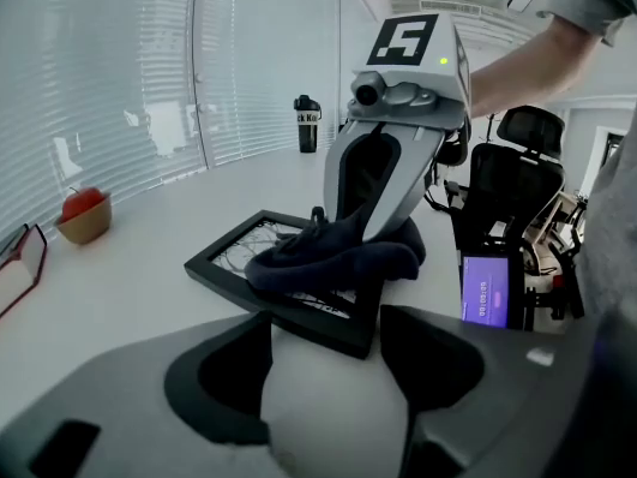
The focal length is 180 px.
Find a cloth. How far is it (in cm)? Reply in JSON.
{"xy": [328, 257], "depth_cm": 11.3}
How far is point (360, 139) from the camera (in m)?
0.149
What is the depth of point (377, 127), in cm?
14.4
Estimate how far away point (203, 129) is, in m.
0.504
